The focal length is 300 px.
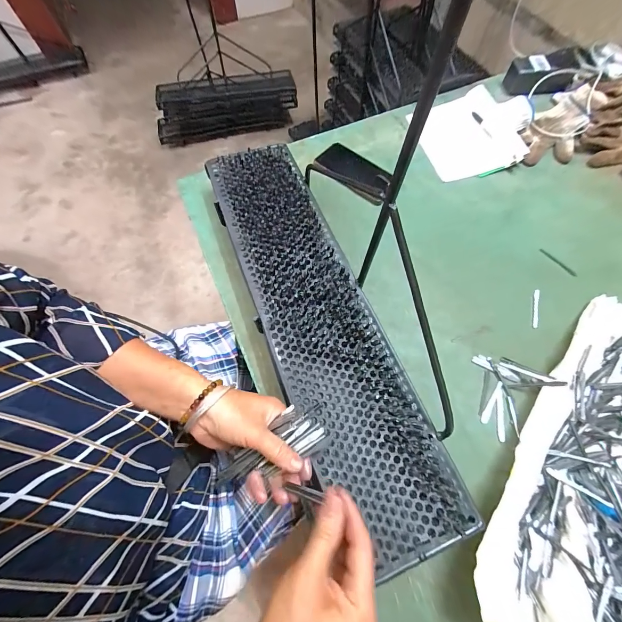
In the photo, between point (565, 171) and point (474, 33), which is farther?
point (474, 33)

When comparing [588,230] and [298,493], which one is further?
[588,230]

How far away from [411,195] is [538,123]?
35.8cm

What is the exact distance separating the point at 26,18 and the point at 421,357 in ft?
9.45

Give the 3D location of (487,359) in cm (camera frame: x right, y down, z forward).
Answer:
(25.9, 7.1, 43.6)

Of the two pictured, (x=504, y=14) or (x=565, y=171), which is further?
(x=504, y=14)

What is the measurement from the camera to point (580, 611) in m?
0.30

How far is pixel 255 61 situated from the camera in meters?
1.35

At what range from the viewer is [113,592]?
0.725 ft

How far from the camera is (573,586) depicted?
1.034ft

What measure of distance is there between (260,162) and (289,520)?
0.54 m

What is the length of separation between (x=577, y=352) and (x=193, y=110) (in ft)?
5.60

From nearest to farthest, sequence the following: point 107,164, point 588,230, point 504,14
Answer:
point 588,230, point 504,14, point 107,164

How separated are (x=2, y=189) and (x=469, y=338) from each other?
2.05 m

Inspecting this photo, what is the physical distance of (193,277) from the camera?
118.3 cm

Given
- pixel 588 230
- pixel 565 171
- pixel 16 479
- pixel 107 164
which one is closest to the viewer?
pixel 16 479

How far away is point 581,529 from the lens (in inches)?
13.34

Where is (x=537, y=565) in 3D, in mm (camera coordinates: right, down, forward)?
(251, 282, 329)

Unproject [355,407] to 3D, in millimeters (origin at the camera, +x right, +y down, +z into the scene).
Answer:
(52, 114, 350)

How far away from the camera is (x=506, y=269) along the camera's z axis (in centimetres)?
50.8

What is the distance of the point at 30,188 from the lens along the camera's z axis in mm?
1404

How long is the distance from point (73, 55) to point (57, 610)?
2762mm

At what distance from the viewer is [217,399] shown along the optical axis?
0.28 meters
